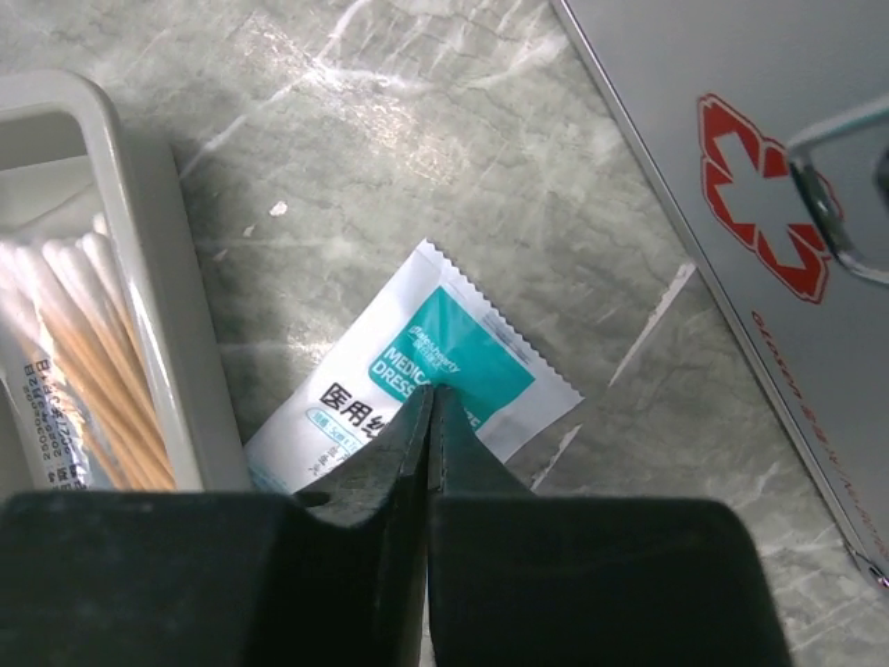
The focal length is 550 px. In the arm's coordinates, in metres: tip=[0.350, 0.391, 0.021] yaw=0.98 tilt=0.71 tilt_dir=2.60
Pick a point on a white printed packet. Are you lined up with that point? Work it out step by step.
White printed packet: at (431, 330)
Going straight down, the gripper lands at: (436, 395)
Offset right in the image ≈ -0.001 m
Offset up in the image ≈ 0.020 m
Image right, in the arm's axes = (cos(yaw), sin(yaw)) = (cos(0.98), sin(0.98)) = (0.557, 0.830)
Image up, in the arm's axes = (-sin(yaw), cos(yaw)) = (-0.830, 0.557)
Move = offset right × image right + offset up × image up = -0.001 × (0.557, 0.830) + 0.020 × (-0.830, 0.557) = (-0.017, 0.010) m
Goal = tip + move = (0.350, 0.391) + (-0.017, 0.010) = (0.333, 0.401) m
Distance to move = √((-0.017)² + 0.010²) = 0.01972 m
Lined up (within 0.02 m)? 0.01972 < 0.02, so yes
